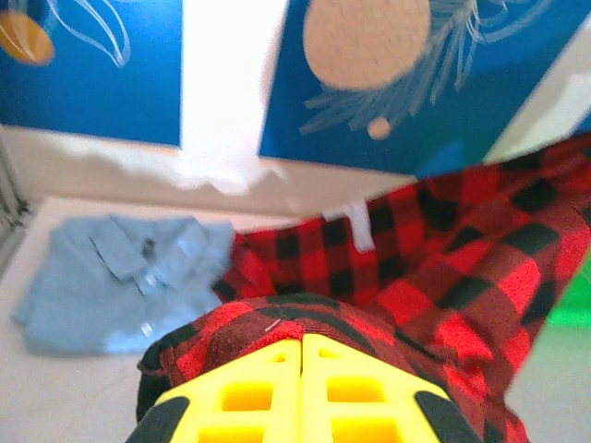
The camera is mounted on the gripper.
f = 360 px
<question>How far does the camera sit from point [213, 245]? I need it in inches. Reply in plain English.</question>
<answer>The depth is 22.5 in.</answer>
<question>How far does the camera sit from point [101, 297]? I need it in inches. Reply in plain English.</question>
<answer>The depth is 18.7 in.</answer>
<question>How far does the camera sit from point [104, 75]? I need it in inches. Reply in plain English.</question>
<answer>The depth is 19.1 in.</answer>
